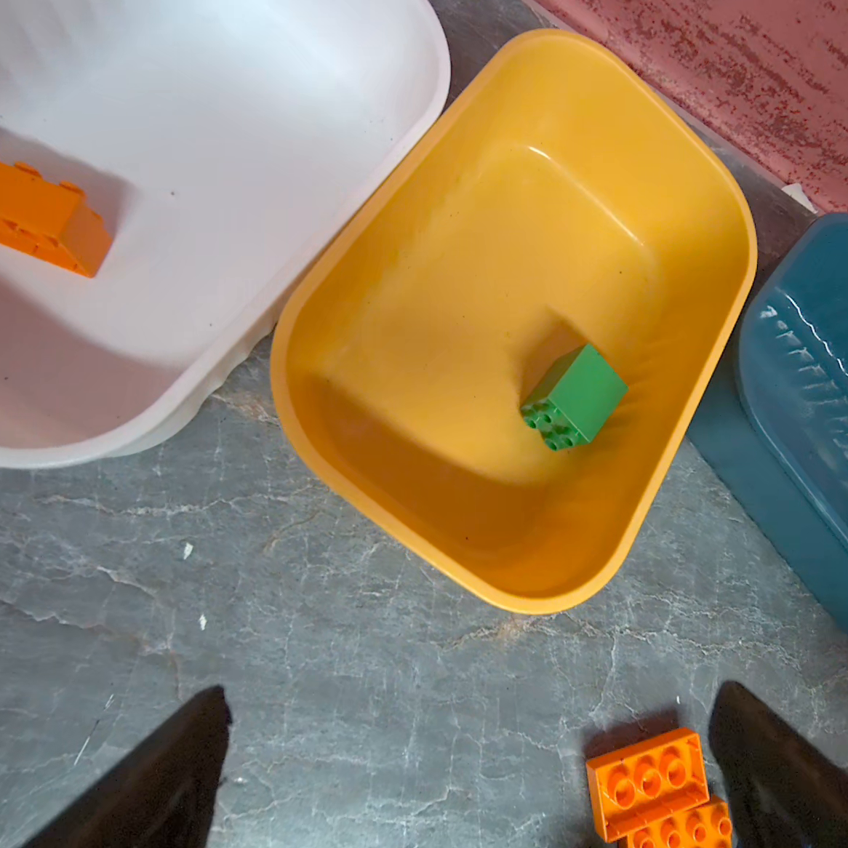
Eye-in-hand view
From this photo, how wide is the yellow tub at (555, 228) (centimeters)?
Answer: around 16.3 centimeters
What's the z-distance of the orange brick at (646, 780) from the camera (centimeters)?
Answer: around 25.5 centimeters
Checking: how far is the green brick at (579, 392) from my camera right now (centimeters)?
Answer: around 24.6 centimeters
Seen from the camera, which is farther off, the yellow tub at (555, 228) or the white tub at (225, 119)?
Answer: the yellow tub
